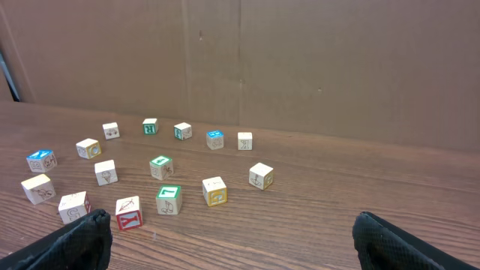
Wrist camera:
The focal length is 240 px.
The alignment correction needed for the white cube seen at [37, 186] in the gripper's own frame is 30.6 centimetres to the left and 15.4 centimetres down.
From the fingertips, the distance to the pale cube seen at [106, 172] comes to 38.6 centimetres.
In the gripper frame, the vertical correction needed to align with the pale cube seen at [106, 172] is 15.7 centimetres down.
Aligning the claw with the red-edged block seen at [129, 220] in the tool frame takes 14.5 centimetres to the left and 16.8 centimetres down.
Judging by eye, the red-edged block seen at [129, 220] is 32.2 centimetres from the camera.
